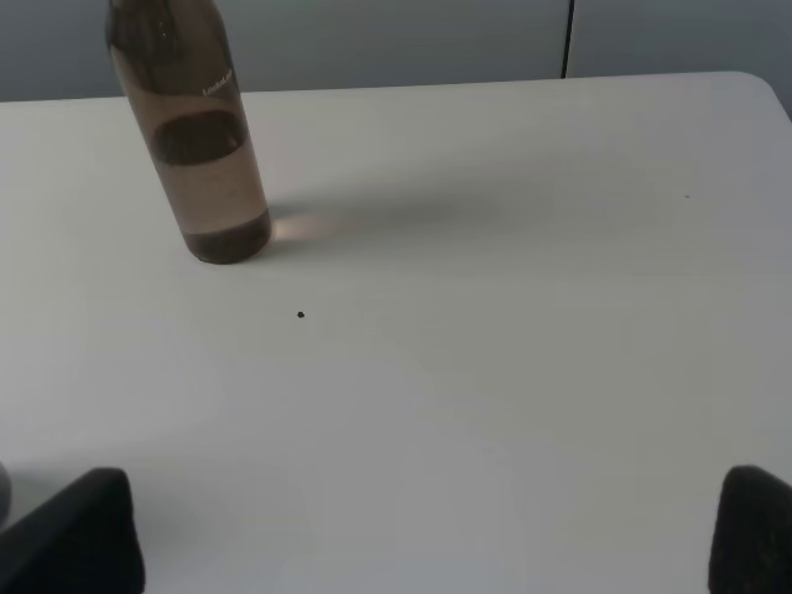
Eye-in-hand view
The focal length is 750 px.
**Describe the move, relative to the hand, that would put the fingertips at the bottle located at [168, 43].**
That's 11.7 cm left, 4.2 cm up and 34.0 cm forward.

